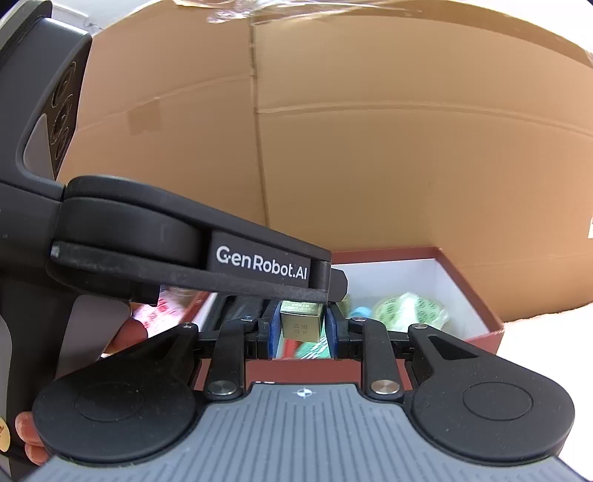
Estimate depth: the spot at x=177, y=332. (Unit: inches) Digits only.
3.2

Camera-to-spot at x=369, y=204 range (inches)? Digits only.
12.8

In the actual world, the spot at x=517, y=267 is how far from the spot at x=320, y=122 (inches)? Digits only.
13.5

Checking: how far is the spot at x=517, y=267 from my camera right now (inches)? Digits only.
12.5

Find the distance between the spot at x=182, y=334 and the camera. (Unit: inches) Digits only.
3.1

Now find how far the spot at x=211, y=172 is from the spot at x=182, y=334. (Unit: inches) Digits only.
11.6

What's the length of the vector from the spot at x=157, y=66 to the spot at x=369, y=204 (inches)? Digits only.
13.7

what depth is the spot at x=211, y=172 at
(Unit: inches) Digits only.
13.3

